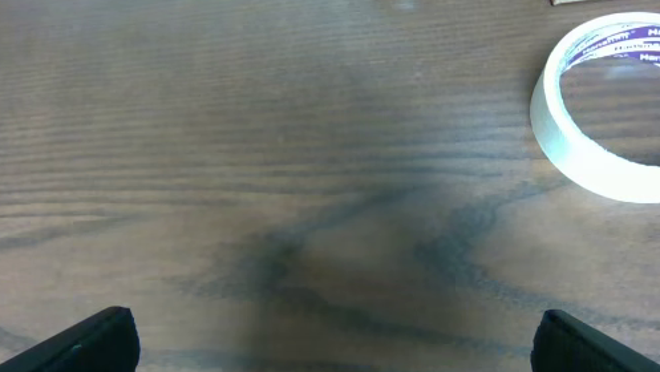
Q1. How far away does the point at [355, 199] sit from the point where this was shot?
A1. 21.4 centimeters.

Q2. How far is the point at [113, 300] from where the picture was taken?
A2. 21.1 centimeters.

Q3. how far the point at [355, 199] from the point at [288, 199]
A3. 3.4 centimeters.

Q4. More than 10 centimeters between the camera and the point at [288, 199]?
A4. Yes.

